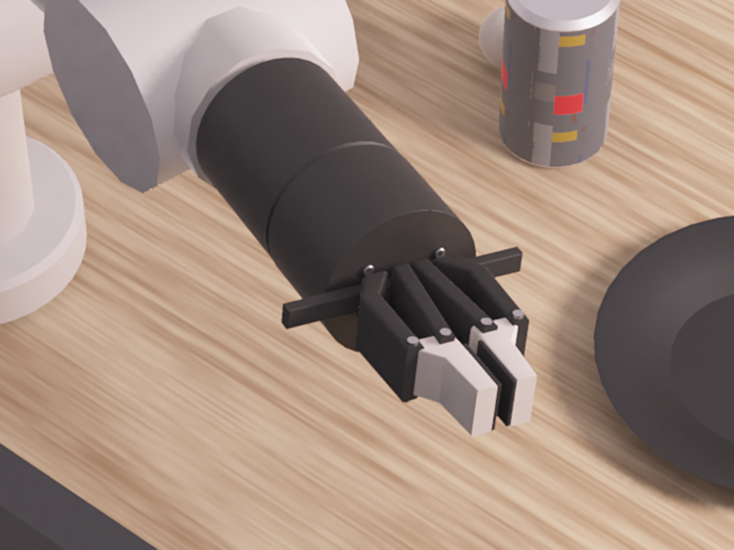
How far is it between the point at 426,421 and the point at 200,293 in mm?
159

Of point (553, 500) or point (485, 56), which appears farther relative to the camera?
point (485, 56)

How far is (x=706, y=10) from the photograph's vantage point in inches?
71.11

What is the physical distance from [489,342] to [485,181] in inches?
22.04

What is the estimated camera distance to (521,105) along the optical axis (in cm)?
168.2

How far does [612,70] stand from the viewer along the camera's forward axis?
1681mm

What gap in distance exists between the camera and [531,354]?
162.1 cm

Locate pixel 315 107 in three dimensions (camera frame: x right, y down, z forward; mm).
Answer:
(-22, -73, 1239)

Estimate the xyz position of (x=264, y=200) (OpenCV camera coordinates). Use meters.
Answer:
(-0.044, -0.032, 1.224)

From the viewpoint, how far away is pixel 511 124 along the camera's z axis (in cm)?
170.2

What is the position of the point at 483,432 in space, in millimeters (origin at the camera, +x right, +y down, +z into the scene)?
(47, 63, 1145)

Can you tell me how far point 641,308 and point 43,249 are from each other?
1.122ft

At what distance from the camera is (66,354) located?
5.315ft

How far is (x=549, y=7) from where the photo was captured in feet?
5.352

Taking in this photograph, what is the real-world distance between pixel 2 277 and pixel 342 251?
47.5 cm

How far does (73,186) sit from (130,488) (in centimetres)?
19.9

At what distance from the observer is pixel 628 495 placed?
61.25 inches

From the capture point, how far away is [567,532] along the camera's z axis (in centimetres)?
154.0

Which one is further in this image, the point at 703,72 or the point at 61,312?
the point at 703,72

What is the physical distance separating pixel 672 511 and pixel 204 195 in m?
0.350

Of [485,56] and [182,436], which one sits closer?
[182,436]
